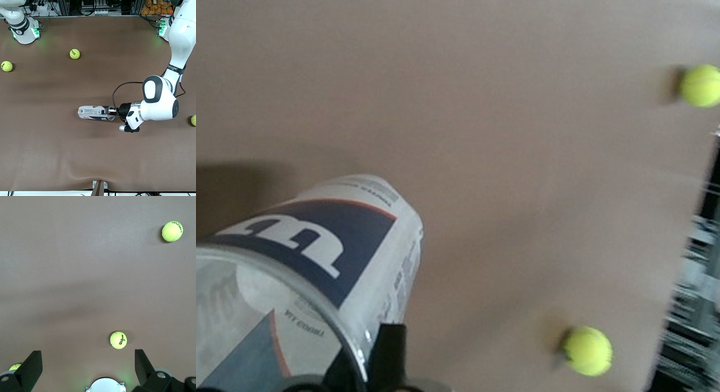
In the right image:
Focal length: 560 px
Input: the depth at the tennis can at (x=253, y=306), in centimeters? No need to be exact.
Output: 20
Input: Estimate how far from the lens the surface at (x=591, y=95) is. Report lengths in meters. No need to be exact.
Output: 0.67
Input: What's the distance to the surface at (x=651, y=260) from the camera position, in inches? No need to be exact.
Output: 44
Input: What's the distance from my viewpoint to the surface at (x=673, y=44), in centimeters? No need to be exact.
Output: 85
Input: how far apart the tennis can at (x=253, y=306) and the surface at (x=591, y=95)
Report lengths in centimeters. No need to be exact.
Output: 55
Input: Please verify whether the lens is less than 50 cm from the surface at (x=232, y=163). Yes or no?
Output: Yes.
